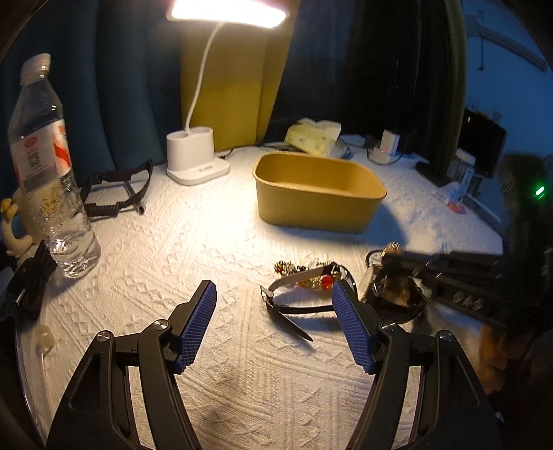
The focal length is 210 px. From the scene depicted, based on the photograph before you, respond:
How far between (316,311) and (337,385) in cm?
6.3

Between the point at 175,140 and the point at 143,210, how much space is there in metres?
0.134

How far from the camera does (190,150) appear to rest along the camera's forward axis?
1.078ft

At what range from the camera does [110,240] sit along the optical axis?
0.201 m

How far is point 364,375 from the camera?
119 mm

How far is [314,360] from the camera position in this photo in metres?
0.132

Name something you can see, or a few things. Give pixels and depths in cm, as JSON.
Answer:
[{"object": "tan tub", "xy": [318, 194], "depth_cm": 21.5}]

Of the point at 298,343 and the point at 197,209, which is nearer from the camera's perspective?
the point at 298,343

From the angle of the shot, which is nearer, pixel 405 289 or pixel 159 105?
pixel 405 289

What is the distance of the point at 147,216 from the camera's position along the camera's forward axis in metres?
0.244

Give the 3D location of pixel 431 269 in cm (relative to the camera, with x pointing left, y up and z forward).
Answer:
(-11.2, -3.1, 11.9)

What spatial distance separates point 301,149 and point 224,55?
265mm

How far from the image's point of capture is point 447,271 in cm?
10.5

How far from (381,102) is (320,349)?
103.2cm

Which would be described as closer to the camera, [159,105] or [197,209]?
[197,209]

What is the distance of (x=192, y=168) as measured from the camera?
34.7 centimetres

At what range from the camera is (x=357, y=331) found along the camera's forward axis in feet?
0.252

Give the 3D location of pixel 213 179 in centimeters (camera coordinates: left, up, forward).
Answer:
(10.1, 7.8, 34.1)
